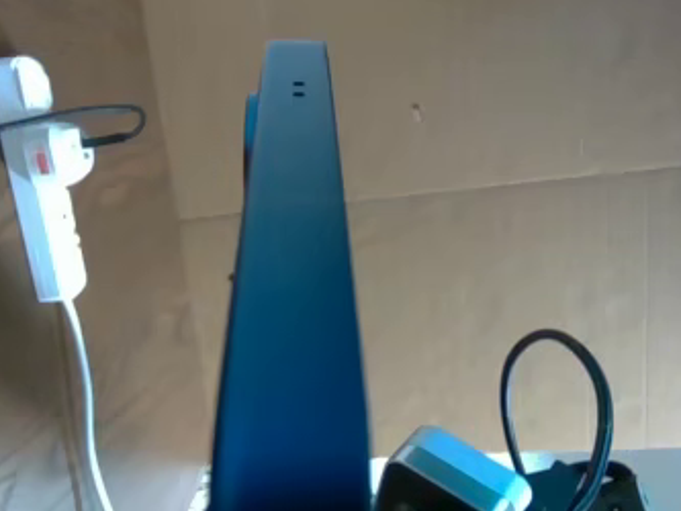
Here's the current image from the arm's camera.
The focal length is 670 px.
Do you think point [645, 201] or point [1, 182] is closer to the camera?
Point [1, 182]
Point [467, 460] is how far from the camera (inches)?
~8.4 inches
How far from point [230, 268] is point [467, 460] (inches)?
~32.5 inches
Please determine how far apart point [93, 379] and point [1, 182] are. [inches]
~8.8 inches
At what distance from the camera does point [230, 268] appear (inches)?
~39.8 inches
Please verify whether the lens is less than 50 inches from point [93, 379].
Yes
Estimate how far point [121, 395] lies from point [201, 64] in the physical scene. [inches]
~18.8 inches
